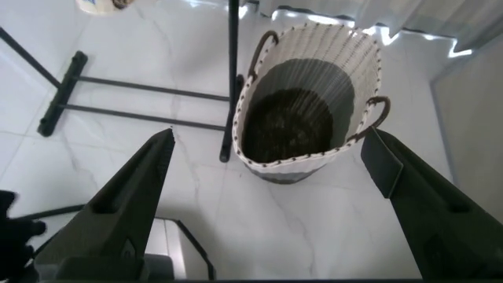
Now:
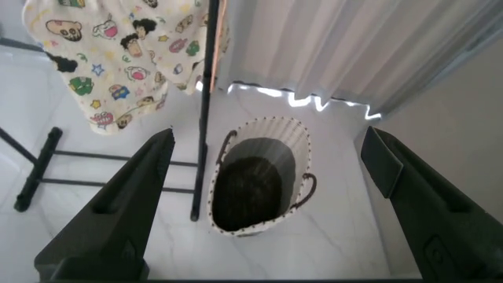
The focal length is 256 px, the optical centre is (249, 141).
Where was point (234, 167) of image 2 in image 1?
[272, 101]
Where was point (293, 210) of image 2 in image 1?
[352, 142]
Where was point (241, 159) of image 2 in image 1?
[282, 91]
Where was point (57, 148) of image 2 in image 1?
[82, 74]
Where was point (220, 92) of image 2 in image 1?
[263, 19]
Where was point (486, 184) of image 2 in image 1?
out of view
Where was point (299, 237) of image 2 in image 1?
[350, 192]
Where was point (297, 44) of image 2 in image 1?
out of view
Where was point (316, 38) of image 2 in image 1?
out of view
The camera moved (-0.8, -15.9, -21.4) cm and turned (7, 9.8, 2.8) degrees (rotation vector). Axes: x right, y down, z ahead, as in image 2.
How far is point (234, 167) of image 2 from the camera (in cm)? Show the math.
Match in image 1: (272, 101)
Lens distortion: small
Corrected for the turn = (272, 101) rotated by (-7, -9.8, -2.8) degrees = (227, 133)
Parallax in y = 133 - 167 = -34 px
Pixels from centre = 133 - 141 = -8 px
Depth = (focal length * move down - pixels from centre * move ahead) / parallax = (256 * (-15.9) - (-8) * (-21.4)) / (-34) = (-4070.4 - 171.2) / (-34) = -4241.6 / (-34) = 124.8 cm
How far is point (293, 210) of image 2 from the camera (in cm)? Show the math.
Match in image 1: (352, 142)
Lens distortion: small
Corrected for the turn = (352, 142) rotated by (-7, -9.8, -2.8) degrees = (305, 169)
Parallax in y = 169 - 210 = -41 px
Pixels from centre = 169 - 141 = 28 px
Depth = (focal length * move down - pixels from centre * move ahead) / parallax = (256 * (-15.9) - 28 * (-21.4)) / (-41) = (-4070.4 - (-599.2)) / (-41) = -3471.2 / (-41) = 84.7 cm
